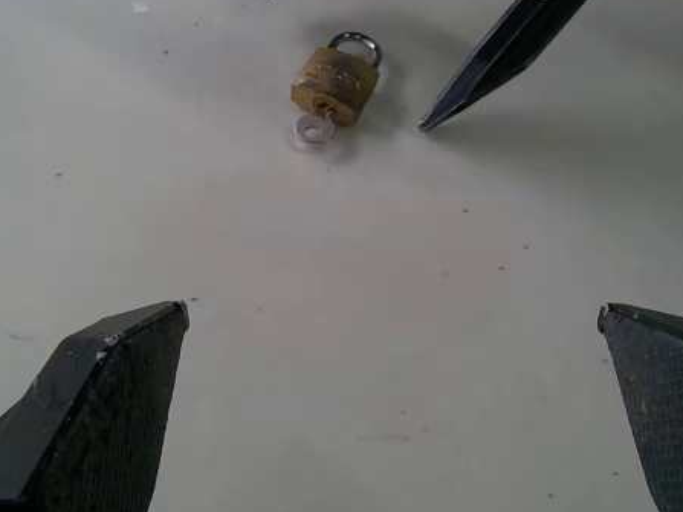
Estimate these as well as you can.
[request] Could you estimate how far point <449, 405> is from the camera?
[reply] Estimated at 159 millimeters.
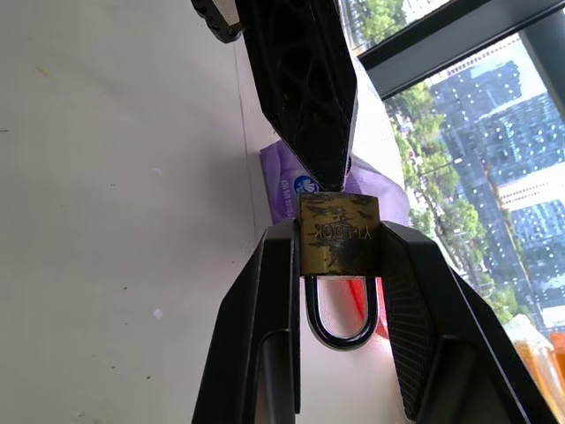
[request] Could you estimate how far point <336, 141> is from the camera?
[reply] Estimated at 104 millimeters.
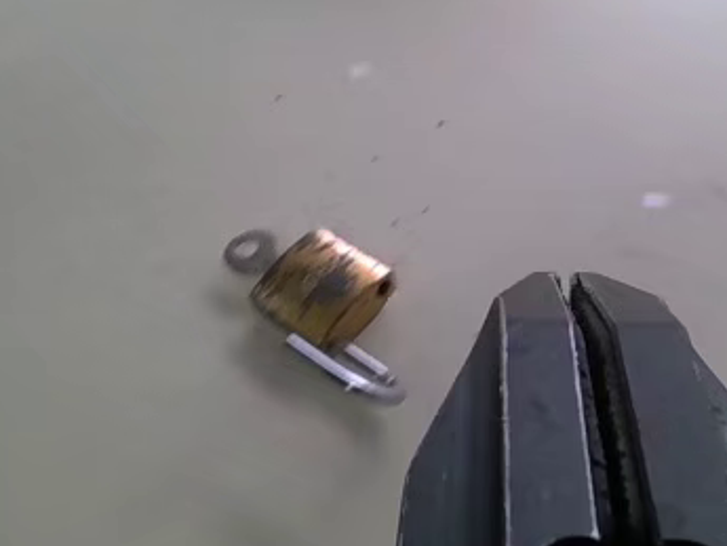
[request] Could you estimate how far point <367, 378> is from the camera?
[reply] Estimated at 181 millimeters.
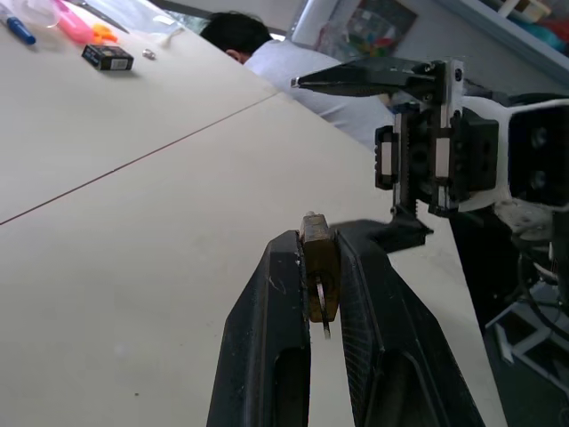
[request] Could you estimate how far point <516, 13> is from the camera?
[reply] Estimated at 1199 millimeters.
